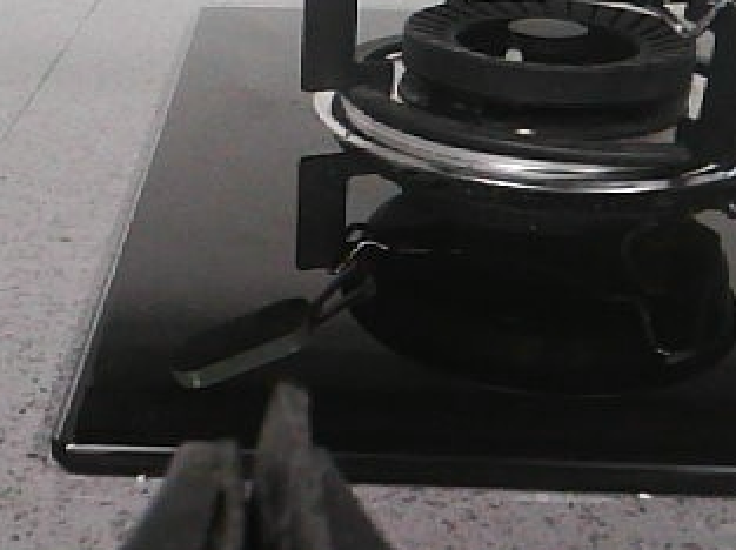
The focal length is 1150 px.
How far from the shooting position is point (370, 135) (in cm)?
42.5

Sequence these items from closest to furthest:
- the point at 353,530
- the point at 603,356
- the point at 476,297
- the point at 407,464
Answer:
the point at 353,530 < the point at 407,464 < the point at 603,356 < the point at 476,297

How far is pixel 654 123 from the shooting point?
1.377ft

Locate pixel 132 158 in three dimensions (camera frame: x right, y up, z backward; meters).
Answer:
(-0.086, 0.043, -0.418)

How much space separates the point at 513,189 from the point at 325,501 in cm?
29.3

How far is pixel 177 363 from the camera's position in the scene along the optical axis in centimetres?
28.4

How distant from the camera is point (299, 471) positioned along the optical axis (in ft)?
0.373

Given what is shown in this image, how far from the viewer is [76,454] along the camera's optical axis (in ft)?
0.810

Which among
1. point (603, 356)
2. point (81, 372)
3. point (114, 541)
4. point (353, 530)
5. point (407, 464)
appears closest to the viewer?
point (353, 530)

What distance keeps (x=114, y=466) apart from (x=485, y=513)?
79 mm

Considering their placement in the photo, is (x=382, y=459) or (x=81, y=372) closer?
(x=382, y=459)

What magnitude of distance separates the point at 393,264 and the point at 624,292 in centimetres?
6.5

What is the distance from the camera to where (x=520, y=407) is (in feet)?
0.904

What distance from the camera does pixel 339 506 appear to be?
0.349ft

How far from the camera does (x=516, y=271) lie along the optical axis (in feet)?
1.111

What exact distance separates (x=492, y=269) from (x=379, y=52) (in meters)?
0.137

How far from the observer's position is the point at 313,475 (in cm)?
11.2

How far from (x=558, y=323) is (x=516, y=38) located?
0.495ft

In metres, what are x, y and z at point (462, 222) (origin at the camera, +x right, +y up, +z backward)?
(0.029, 0.017, -0.368)

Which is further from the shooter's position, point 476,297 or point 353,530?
point 476,297

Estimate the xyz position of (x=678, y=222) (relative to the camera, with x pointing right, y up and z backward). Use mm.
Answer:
(98, 17, -379)
